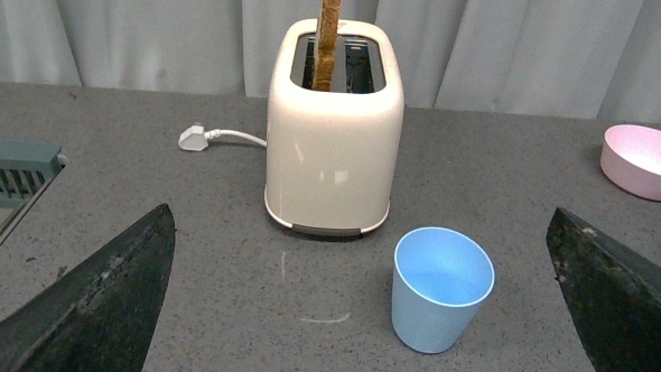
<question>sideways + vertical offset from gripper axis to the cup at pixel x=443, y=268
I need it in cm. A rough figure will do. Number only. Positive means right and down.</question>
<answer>10, 23</answer>
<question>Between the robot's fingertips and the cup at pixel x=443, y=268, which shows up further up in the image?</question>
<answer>the robot's fingertips</answer>
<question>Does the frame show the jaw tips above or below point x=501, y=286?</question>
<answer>above</answer>
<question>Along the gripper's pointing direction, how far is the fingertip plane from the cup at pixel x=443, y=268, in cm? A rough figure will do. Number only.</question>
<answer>21</answer>
